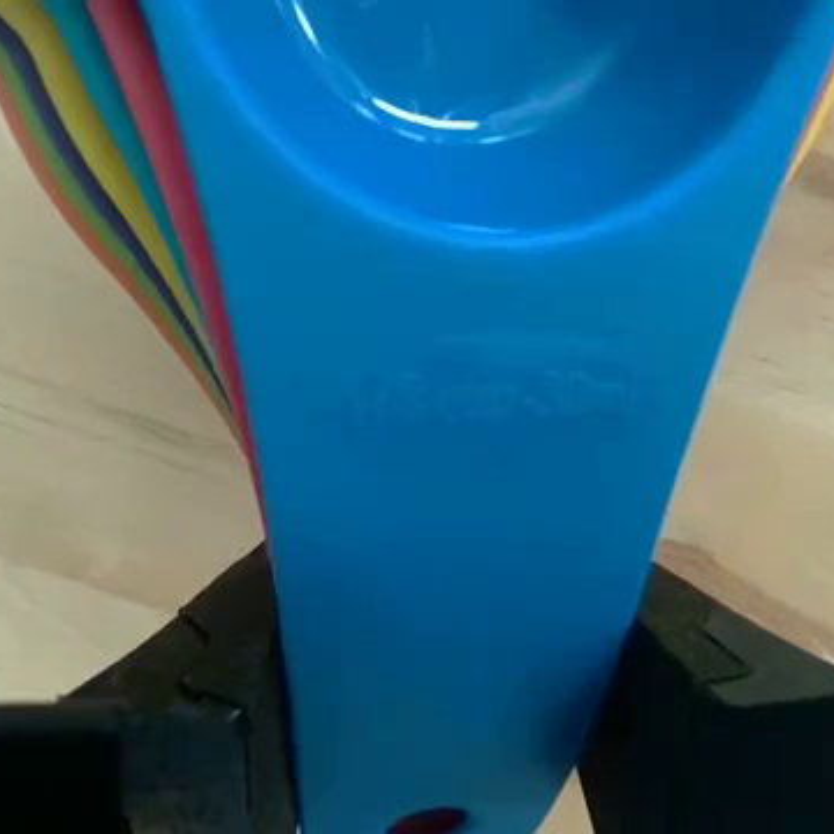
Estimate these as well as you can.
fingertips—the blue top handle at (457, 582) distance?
The blue top handle at (457, 582) is 4 cm away.

